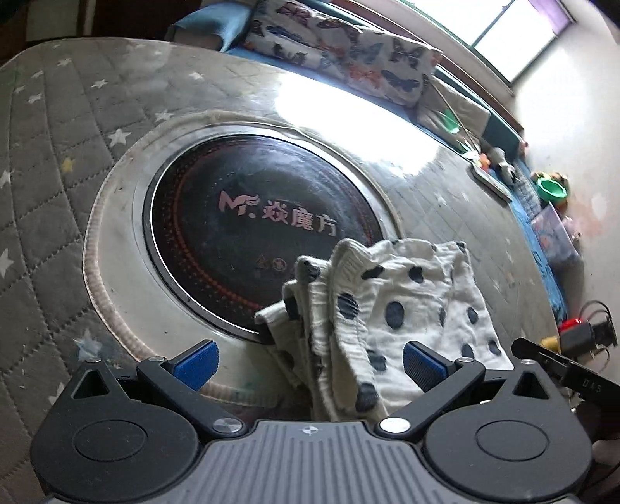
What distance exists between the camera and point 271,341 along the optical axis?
0.195 metres

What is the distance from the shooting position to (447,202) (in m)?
0.416

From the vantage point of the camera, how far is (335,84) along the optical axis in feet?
4.099

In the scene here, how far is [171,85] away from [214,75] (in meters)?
0.076

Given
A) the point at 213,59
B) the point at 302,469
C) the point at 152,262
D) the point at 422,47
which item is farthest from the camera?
the point at 422,47

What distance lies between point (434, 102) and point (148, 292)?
1.919 m

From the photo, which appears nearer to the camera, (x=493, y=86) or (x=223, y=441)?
(x=223, y=441)

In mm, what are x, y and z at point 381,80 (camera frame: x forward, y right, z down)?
(1392, 414, -1138)

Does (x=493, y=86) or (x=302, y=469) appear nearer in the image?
(x=302, y=469)

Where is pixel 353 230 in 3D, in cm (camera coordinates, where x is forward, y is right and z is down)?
(29.0, 4.2, -4.2)

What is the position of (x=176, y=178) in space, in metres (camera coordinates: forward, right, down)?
(0.227, -0.121, -0.084)

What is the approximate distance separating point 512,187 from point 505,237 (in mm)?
1846

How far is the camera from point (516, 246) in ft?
1.615

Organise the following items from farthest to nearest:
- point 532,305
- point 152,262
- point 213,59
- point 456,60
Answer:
1. point 456,60
2. point 532,305
3. point 213,59
4. point 152,262

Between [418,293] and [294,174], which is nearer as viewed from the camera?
[418,293]

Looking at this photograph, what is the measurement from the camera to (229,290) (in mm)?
204

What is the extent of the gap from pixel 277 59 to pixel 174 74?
3.802 ft

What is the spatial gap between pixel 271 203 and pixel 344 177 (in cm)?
11.3

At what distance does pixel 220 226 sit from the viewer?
0.737 feet

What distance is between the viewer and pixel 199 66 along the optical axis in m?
0.328

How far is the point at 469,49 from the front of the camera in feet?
5.670

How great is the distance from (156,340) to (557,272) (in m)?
2.132

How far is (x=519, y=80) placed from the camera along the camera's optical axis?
1.862 metres
